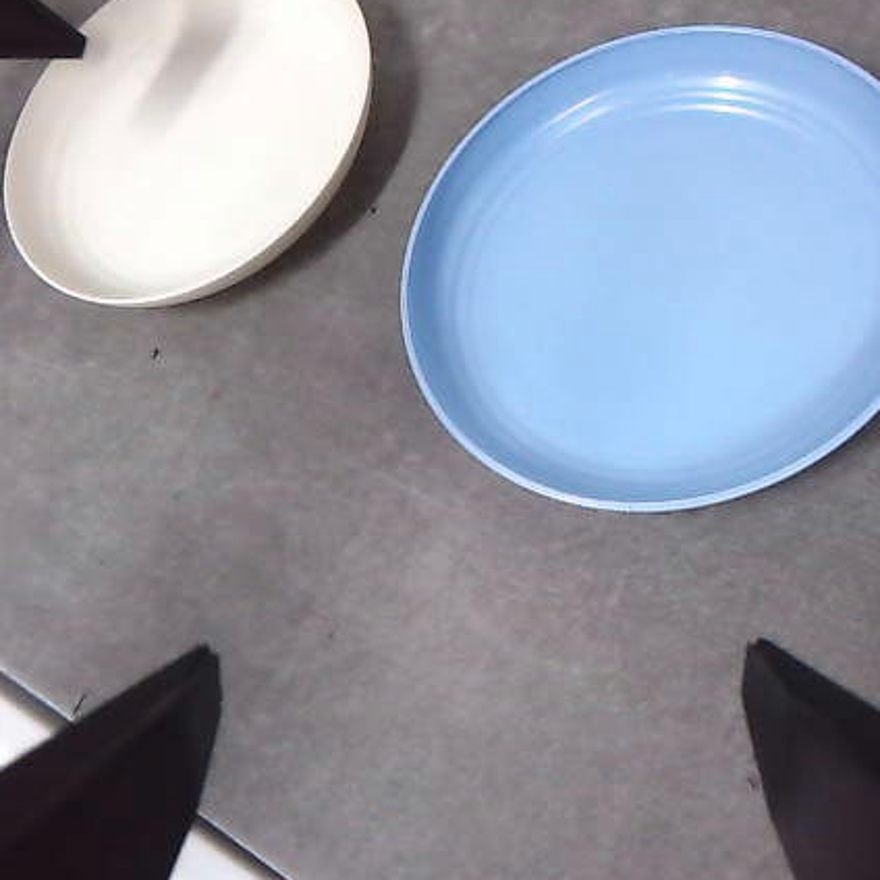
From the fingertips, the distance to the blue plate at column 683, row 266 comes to 27 centimeters.
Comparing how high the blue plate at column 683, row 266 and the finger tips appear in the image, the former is higher.
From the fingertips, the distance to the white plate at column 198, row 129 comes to 42 centimeters.
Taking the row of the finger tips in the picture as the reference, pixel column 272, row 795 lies below it.
